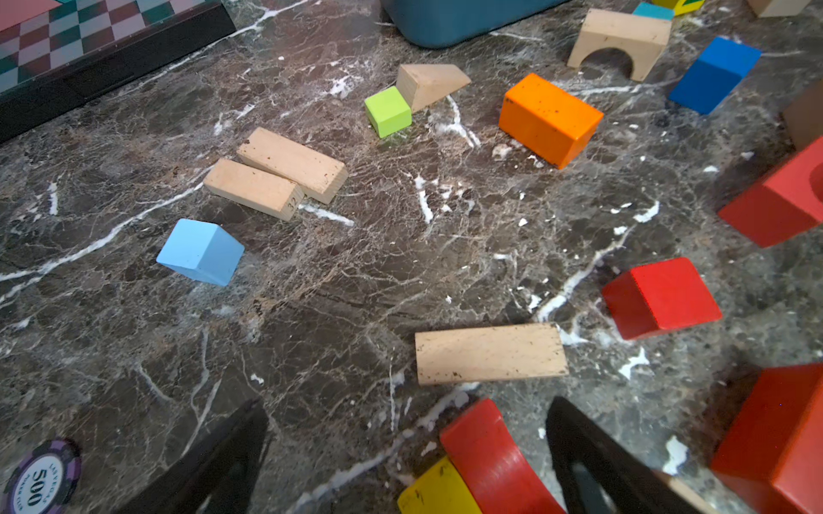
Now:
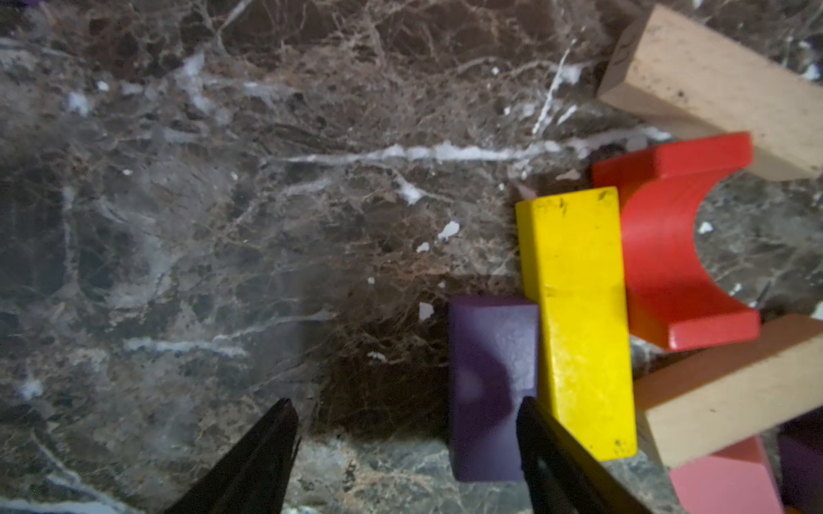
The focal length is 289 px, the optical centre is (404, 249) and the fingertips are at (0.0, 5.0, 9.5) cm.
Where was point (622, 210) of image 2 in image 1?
[463, 475]
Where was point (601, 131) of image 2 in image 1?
[434, 404]
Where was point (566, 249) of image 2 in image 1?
out of view
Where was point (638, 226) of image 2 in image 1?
[482, 477]
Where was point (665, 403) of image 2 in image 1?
out of view
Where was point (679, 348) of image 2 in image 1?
out of view
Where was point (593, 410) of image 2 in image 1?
out of view
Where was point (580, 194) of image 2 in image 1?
[428, 475]
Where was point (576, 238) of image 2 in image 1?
out of view
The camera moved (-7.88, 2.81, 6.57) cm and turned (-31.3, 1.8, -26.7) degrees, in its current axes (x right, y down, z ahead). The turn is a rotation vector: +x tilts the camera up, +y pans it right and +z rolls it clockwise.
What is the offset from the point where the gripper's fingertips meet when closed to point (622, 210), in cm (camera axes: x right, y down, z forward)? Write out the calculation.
Same point in image 1: (463, 475)
Lens distortion: small
Corrected for the turn = (463, 475) rotated by (31.3, -1.8, 26.7) degrees = (389, 287)
Parallax in x = 389 - 622 = -233 px
Pixels from centre = 389 - 404 = -15 px
Depth = (focal length * move right - pixels from centre * move ahead) / parallax = (289 * (-7.88) - (-15) * 6.57) / (-233) = (-2277.32 - (-98.55)) / (-233) = -2178.77 / (-233) = 9.4 cm
Right of the camera = (x - centre x) * depth / focal length = (622 - 404) * 9.4 / 289 = 7.1 cm
Down from the camera = (y - centre y) * depth / focal length = (210 - 249) * 9.4 / 289 = -1.3 cm
From the fingertips = (right, down, depth) - fingertips = (7.1, -1.3, 9.4) - (0.0, 5.0, 9.5) = (7.1, -6.3, -0.1) cm
Between the fingers? no
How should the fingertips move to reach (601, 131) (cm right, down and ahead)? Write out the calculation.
Same point in image 1: (434, 404)
Lens distortion: small
Corrected for the turn = (434, 404) rotated by (31.3, -1.8, 26.7) degrees = (392, 234)
Parallax in x = 392 - 601 = -209 px
Pixels from centre = 392 - 404 = -12 px
Depth = (focal length * move right - pixels from centre * move ahead) / parallax = (289 * (-7.88) - (-12) * 6.57) / (-209) = (-2277.32 - (-78.84)) / (-209) = -2198.48 / (-209) = 10.5 cm
Right of the camera ~ 7.2 cm
Down from the camera ~ -4.0 cm
From the fingertips = (right, down, depth) - fingertips = (7.2, -4.0, 10.5) - (0.0, 5.0, 9.5) = (7.2, -9.0, 1.0) cm
Between the fingers? no
